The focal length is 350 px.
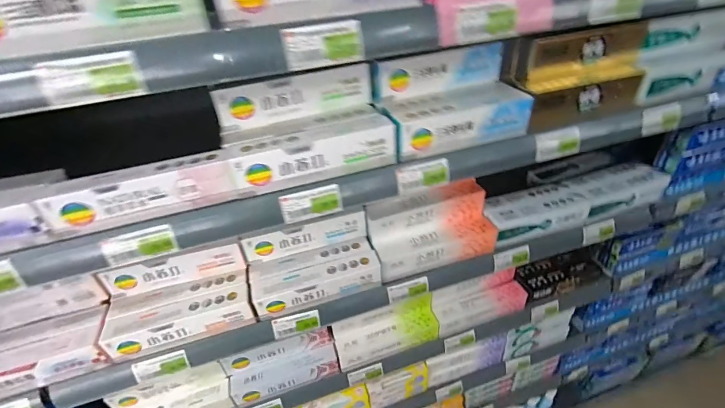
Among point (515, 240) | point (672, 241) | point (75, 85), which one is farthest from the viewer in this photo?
point (672, 241)

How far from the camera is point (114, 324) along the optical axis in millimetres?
549

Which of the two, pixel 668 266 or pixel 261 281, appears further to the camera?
pixel 668 266

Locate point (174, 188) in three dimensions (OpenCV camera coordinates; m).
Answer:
(-0.231, -0.019, 0.432)

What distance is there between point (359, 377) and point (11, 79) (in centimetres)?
74.8

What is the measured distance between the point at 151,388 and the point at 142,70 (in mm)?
624

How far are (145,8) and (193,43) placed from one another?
0.156 ft

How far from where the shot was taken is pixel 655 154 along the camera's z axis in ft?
2.514

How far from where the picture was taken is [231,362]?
0.714 meters

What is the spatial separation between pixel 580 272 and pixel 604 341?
48.4cm

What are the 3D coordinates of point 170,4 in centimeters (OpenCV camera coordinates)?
(-18.2, -19.0, 33.3)

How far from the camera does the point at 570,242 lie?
0.739 metres

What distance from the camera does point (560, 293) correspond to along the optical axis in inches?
34.27

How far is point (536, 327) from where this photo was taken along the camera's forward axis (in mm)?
952

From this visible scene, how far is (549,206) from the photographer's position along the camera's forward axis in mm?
701

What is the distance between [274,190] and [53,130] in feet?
1.650

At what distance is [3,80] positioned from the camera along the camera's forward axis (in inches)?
12.46

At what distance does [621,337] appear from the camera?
119.5cm

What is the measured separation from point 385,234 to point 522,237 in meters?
0.282

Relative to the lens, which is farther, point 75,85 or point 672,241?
point 672,241

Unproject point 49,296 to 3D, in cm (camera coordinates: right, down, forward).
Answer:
(-49.5, 14.6, 55.4)

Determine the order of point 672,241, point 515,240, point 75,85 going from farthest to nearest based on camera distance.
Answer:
point 672,241 > point 515,240 > point 75,85

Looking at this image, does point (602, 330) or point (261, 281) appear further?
point (602, 330)
